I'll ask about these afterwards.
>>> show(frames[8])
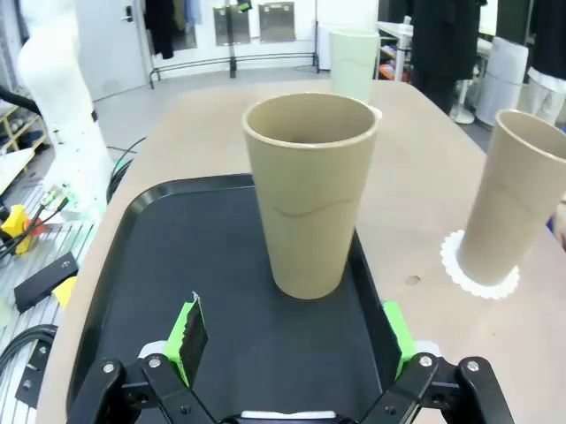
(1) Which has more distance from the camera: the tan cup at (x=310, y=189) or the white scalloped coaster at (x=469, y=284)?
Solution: the white scalloped coaster
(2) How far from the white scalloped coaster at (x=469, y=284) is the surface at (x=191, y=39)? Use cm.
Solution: approx. 397.4 cm
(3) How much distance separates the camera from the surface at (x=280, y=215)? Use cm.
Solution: approx. 20.4 cm
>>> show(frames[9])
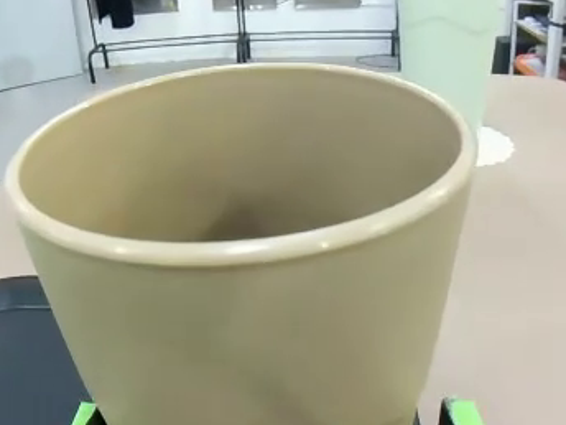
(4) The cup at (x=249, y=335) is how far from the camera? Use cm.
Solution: approx. 7.9 cm
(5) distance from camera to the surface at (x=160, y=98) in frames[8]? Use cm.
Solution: approx. 315.5 cm
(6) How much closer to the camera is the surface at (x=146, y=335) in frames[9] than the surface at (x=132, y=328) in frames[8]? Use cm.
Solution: 17.0 cm
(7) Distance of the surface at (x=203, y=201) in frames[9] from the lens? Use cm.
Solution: approx. 15.0 cm
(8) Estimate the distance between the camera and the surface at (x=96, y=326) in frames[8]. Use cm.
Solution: approx. 24.6 cm
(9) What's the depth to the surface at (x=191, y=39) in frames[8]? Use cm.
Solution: approx. 328.6 cm
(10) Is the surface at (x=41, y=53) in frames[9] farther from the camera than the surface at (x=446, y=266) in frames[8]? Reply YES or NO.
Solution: YES
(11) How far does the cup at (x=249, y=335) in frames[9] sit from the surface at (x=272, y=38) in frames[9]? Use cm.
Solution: approx. 393.9 cm
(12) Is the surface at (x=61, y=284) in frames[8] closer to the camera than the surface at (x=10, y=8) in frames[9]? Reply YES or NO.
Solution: YES
